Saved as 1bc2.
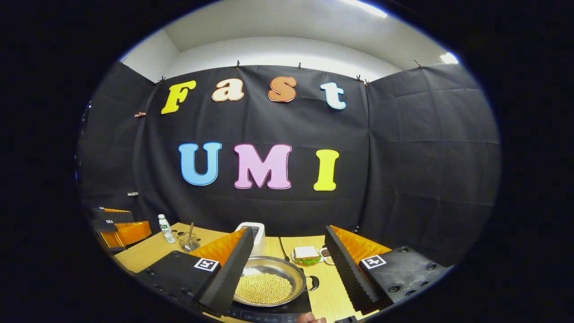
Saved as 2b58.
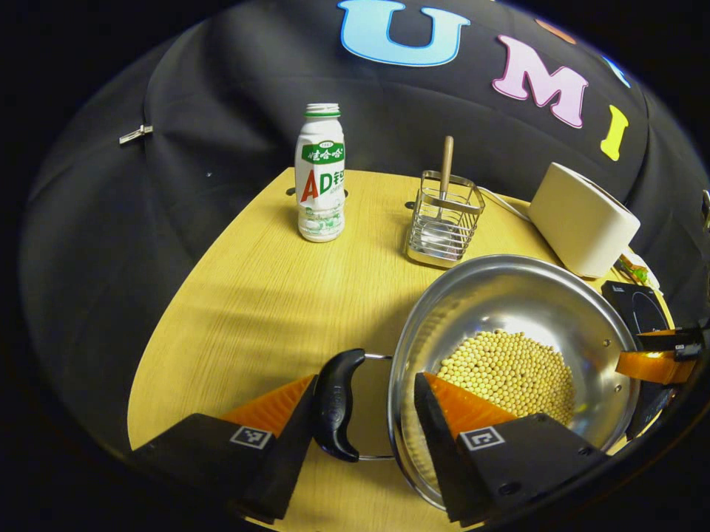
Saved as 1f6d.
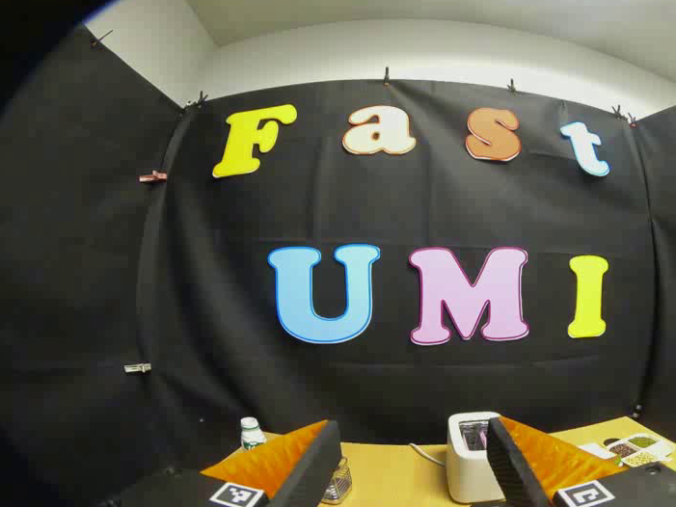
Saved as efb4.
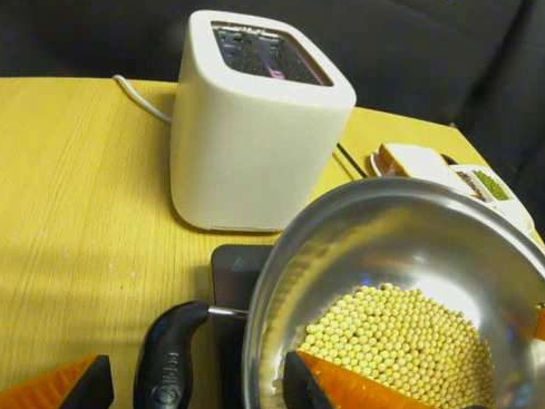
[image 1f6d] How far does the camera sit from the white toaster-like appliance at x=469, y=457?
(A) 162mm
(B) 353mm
B
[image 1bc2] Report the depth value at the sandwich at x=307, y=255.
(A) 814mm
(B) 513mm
B
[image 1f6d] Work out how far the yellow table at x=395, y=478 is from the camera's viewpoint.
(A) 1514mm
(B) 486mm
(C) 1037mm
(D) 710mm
B
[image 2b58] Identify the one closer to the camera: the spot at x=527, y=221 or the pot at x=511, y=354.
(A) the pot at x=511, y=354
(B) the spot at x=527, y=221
A
